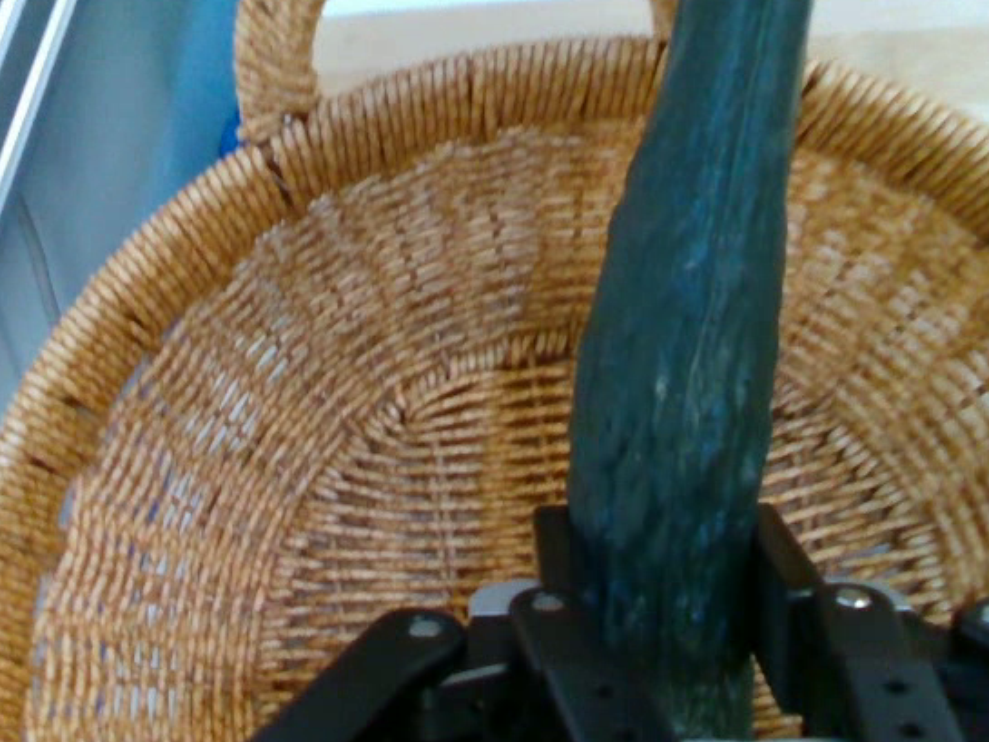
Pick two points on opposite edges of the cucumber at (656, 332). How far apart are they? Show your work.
Physical span ≈ 2.8 cm
Edges: (588, 326), (778, 343)
Span in pixels = sqrt((778 - 588)^2 + (343 - 326)^2) = 191 px
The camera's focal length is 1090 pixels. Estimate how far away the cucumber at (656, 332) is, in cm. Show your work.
Distance from the camera = focal length * physical span / span in pixels = 1090 * 2.8 / 191 = 16.0 cm
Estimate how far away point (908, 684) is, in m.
0.111
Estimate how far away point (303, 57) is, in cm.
23.0
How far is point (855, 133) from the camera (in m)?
0.235
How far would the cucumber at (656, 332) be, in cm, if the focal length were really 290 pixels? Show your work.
Distance from the camera = focal length * physical span / span in pixels = 290 * 2.8 / 191 = 4.3 cm
